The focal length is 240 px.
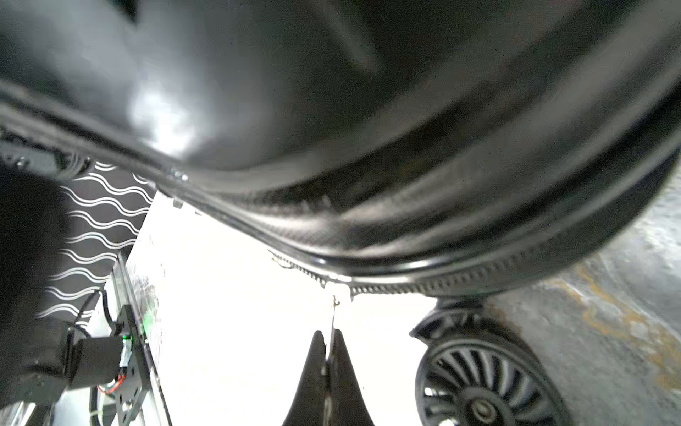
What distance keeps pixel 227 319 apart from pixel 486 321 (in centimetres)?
25.4

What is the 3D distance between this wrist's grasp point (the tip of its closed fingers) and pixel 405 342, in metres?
0.08

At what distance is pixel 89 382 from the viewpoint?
0.34 meters

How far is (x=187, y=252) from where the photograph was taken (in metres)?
0.38

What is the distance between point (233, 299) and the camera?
27.5 centimetres

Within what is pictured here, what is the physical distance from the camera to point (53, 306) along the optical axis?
546 millimetres

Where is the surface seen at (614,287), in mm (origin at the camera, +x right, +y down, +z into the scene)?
(128, 32, 108)

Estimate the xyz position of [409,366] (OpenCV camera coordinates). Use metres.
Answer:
(0.048, 0.091, 0.150)

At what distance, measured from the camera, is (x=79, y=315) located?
21.95 inches

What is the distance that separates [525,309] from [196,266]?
0.38 meters

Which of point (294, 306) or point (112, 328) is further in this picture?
point (112, 328)

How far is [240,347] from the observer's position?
9.69 inches

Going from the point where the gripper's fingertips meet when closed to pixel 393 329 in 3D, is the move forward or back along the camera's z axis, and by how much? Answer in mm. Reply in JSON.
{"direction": "forward", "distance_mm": 68}

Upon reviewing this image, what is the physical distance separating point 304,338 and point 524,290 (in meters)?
0.16

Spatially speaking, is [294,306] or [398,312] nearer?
[398,312]

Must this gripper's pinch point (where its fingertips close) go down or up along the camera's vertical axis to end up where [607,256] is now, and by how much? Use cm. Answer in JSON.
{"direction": "up", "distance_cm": 3.1}

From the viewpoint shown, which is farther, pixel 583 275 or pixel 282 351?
pixel 282 351

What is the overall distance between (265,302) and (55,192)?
1.912ft

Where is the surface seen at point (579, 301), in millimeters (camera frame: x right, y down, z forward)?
(117, 40, 113)

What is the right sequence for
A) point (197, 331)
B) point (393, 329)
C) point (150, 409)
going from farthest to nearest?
point (197, 331)
point (393, 329)
point (150, 409)

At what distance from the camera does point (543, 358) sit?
11.6 centimetres

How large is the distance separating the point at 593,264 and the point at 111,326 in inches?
25.72

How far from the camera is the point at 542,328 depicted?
0.12 meters

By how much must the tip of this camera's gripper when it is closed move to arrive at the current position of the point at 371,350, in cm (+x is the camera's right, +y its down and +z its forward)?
(2.6, 4.0, 7.2)

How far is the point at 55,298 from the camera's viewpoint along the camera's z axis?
21.46 inches

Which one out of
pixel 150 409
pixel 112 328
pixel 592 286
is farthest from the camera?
pixel 112 328
